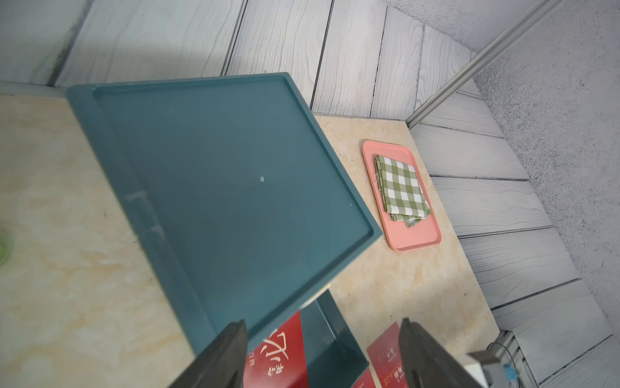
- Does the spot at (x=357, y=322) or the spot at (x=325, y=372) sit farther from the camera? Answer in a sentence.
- As for the spot at (x=357, y=322) and the spot at (x=325, y=372), the farther away is the spot at (x=357, y=322).
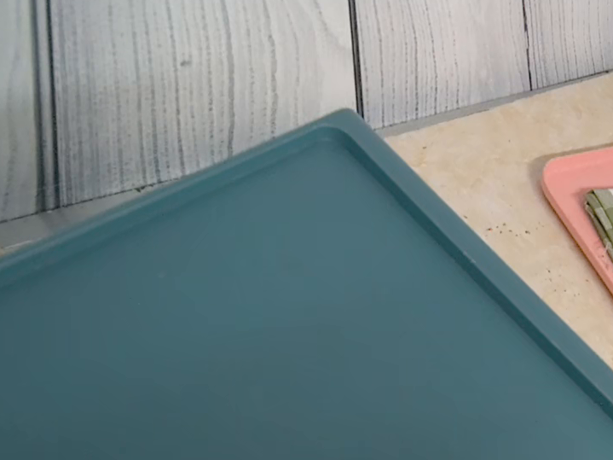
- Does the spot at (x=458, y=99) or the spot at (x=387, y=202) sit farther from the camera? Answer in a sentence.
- As for the spot at (x=458, y=99) and the spot at (x=387, y=202), the farther away is the spot at (x=458, y=99).
